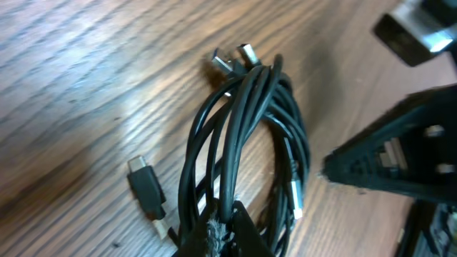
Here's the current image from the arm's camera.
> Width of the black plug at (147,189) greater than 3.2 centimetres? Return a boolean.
False
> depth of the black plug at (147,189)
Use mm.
123 millimetres
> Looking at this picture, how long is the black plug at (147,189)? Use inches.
1.9 inches
